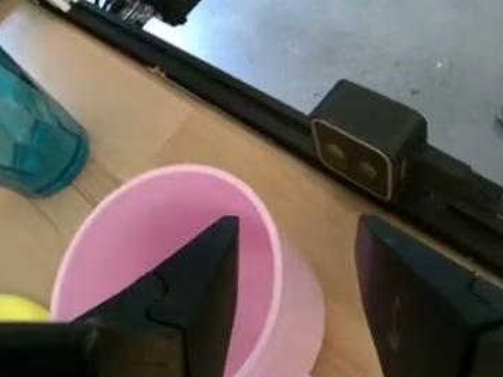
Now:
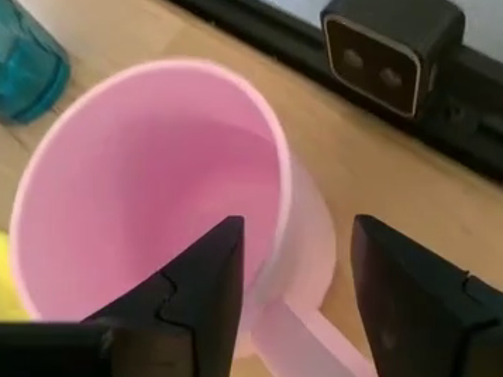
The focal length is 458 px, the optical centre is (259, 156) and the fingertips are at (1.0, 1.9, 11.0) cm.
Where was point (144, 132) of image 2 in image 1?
[157, 219]
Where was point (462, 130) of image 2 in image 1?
[432, 209]
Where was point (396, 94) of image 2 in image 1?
[373, 182]
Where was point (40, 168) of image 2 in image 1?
[76, 253]
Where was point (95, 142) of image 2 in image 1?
[123, 231]
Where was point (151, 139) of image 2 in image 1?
[168, 226]
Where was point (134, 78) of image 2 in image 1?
[149, 180]
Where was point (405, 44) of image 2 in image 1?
[376, 147]
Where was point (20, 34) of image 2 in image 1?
[45, 119]
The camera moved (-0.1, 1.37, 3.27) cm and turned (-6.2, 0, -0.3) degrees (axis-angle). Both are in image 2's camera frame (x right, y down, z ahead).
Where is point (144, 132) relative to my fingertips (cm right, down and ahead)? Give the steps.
Same point in image 1: (157, 219)
Lens distortion: small
Corrected for the turn = (157, 219) rotated by (6.2, 0, 0.3) degrees = (158, 169)
Shift in y = 169 − 132 = 37 px
Pixels from centre = 169 − 156 = 13 px
Depth = (focal length × move down − pixels from centre × move ahead) ÷ shift = (458 × 1.37 − 13 × 3.27) ÷ 37 = (627.46 − 42.51) ÷ 37 = 584.95 ÷ 37 = 15.8 cm
Right of the camera = (x − centre x) × depth ÷ focal length = (144 − 259) × 15.8 ÷ 458 = -4.0 cm
Down from the camera = (y − centre y) × depth ÷ focal length = (132 − 156) × 15.8 ÷ 458 = -0.8 cm
Offset = (right, down, depth) − fingertips = (-4.0, -0.8, 15.8) − (1.0, 1.9, 11.0) = (-5.0, -2.7, 4.8) cm
Would closing now pinch that exact spot? no
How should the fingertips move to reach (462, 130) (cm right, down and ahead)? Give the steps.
Same point in image 1: (432, 209)
Lens distortion: small
Corrected for the turn = (432, 209) rotated by (6.2, 0, 0.3) degrees = (431, 160)
Shift in x = 431 − 462 = -31 px
Pixels from centre = 431 − 259 = 172 px
Depth = (focal length × move right − pixels from centre × move ahead) ÷ shift = (458 × (-0.1) − 172 × 3.27) ÷ (-31) = (-45.8 − 562.44) ÷ (-31) = -608.24 ÷ (-31) = 19.6 cm
Right of the camera = (x − centre x) × depth ÷ focal length = (462 − 259) × 19.6 ÷ 458 = 8.7 cm
Down from the camera = (y − centre y) × depth ÷ focal length = (130 − 156) × 19.6 ÷ 458 = -1.1 cm
Offset = (right, down, depth) − fingertips = (8.7, -1.1, 19.6) − (1.0, 1.9, 11.0) = (7.7, -3.0, 8.6) cm
Would closing now pinch that exact spot? no
